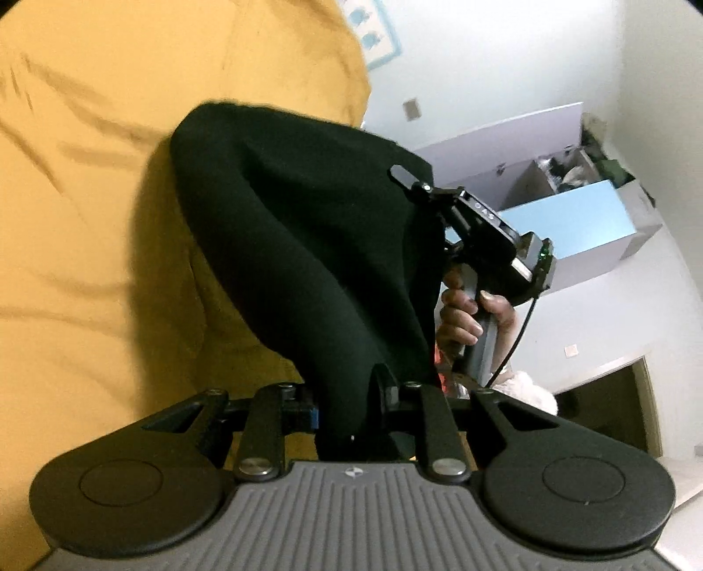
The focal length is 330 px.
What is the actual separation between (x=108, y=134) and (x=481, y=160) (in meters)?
2.00

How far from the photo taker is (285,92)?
0.73 m

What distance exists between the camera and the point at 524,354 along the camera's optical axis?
76.19 inches

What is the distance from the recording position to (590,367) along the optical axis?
174.2cm

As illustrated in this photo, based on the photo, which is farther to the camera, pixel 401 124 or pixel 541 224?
pixel 401 124

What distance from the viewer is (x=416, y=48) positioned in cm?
146.6

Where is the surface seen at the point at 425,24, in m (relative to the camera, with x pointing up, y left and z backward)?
(1.538, -0.420, -1.330)

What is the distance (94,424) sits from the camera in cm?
16.4

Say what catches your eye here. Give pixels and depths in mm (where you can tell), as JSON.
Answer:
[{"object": "doorway", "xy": [615, 408]}, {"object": "mustard-yellow bedspread", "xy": [88, 219], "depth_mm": 194}, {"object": "small black garment", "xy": [303, 246]}]

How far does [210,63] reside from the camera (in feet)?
1.39

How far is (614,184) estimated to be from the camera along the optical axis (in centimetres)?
147.1

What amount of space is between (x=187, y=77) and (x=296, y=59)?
0.77 meters

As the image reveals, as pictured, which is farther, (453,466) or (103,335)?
(103,335)

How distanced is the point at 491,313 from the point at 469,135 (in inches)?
67.52

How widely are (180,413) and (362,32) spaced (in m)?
1.97

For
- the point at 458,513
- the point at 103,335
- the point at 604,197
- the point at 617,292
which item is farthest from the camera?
the point at 617,292

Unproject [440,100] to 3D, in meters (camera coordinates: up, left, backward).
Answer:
(1.282, -0.580, -1.787)

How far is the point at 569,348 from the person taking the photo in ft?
6.01
